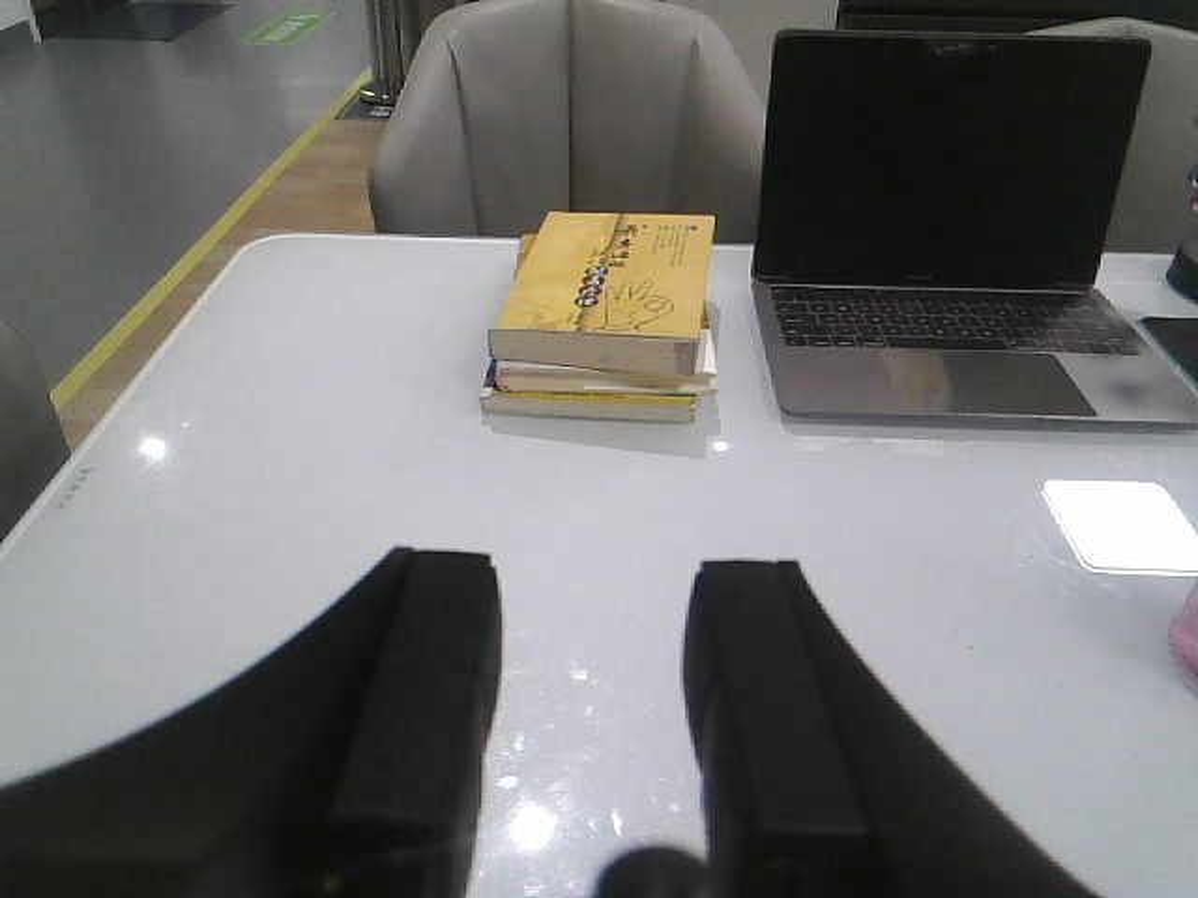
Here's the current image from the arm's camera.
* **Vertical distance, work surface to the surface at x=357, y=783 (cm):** 30.8
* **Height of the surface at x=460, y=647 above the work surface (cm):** 30.4
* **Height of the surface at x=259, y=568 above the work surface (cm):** 0.0
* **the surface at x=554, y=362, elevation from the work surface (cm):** 4.1
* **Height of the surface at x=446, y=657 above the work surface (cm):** 30.4
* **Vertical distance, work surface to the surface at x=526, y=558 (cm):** 0.0
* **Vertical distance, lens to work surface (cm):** 37.8
